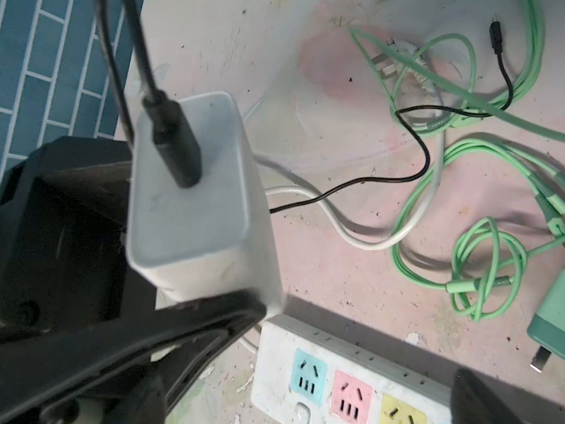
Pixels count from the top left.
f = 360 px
Q1. With a horizontal ruler's zero at the left edge of the photo, which has the smaller reading, the teal end socket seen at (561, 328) or the long white power strip?
A1. The long white power strip.

Q2. When the teal end socket is pulled away from the long white power strip, which side of the teal end socket goes last, right or left?
A2. Left.

Q3. After rotating the image 180 degrees, would the teal end socket be shown lower than the long white power strip?
A3. Yes.

Q4. If the photo is revealed on screen with a downward wipe, which of the teal end socket or the long white power strip shows up first?
A4. The teal end socket.

